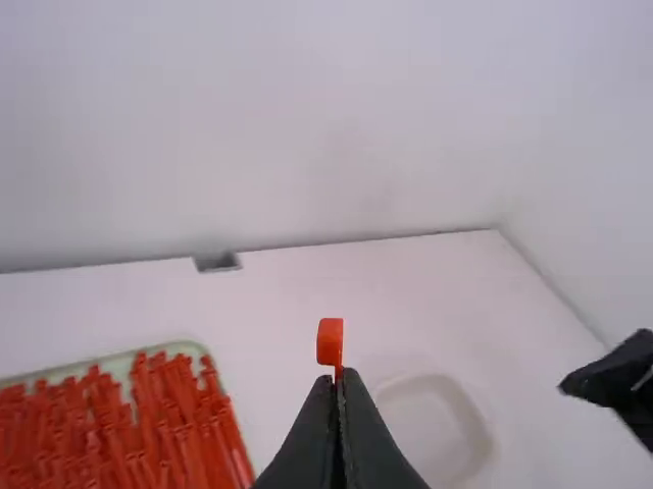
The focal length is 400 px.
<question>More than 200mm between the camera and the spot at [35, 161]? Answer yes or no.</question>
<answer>Yes.</answer>
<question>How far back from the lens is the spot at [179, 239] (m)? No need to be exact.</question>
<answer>0.55m.</answer>
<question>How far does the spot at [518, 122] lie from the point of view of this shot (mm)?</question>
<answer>759mm.</answer>
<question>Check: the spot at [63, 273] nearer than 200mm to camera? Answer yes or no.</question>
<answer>No.</answer>
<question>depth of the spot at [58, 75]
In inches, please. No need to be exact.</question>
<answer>13in.</answer>
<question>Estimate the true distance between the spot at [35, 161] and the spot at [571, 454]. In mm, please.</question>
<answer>808mm.</answer>
